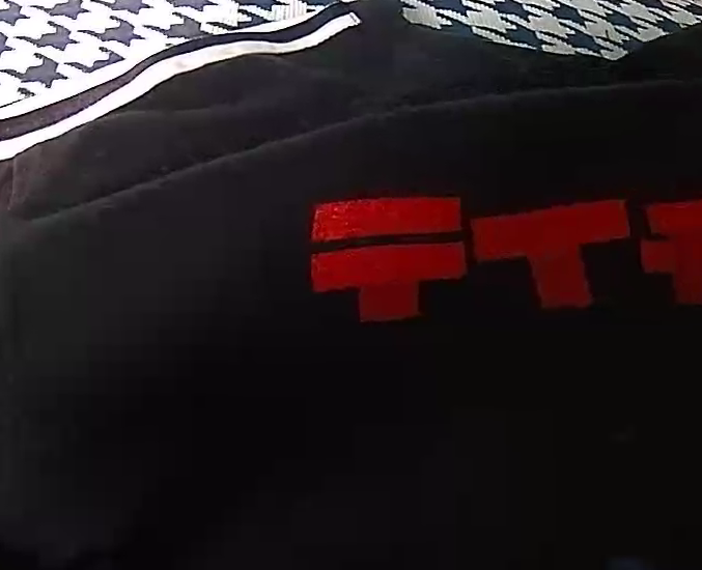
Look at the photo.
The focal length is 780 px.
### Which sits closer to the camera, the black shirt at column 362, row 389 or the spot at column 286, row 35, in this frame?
Going with the black shirt at column 362, row 389.

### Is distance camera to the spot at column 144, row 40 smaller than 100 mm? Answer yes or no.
No.

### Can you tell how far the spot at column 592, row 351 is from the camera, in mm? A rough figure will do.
155 mm, roughly.

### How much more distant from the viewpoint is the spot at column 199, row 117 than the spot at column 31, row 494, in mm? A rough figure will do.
The spot at column 199, row 117 sits 85 mm further back.

